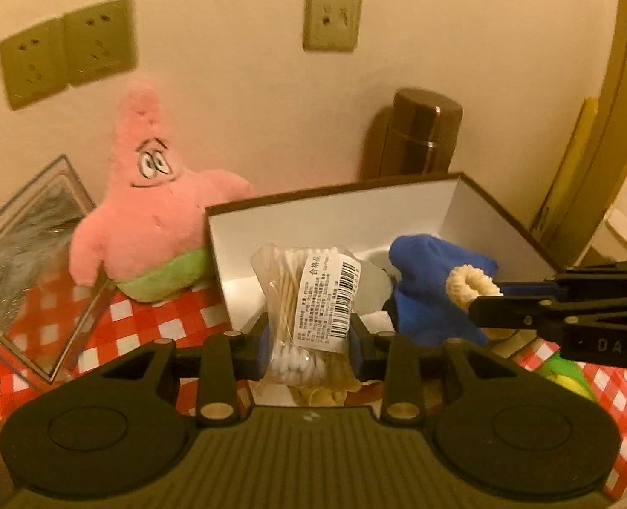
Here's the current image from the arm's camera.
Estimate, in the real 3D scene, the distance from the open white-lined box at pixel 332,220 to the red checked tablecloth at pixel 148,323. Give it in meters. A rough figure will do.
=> 0.25 m
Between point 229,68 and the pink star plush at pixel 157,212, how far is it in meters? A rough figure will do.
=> 0.20 m
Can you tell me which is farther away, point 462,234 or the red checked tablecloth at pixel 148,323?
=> point 462,234
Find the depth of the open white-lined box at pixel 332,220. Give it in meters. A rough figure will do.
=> 0.37 m
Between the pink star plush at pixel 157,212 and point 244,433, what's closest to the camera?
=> point 244,433
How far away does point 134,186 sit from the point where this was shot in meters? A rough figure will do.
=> 0.28 m
